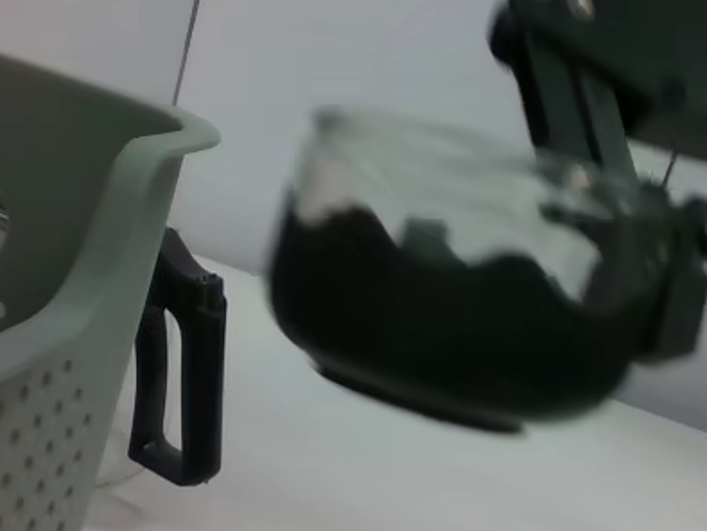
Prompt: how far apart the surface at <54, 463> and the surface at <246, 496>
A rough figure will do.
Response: ~27 centimetres

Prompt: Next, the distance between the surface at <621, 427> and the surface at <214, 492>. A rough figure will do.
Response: ~35 centimetres

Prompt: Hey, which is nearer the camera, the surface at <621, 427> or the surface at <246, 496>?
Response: the surface at <246, 496>

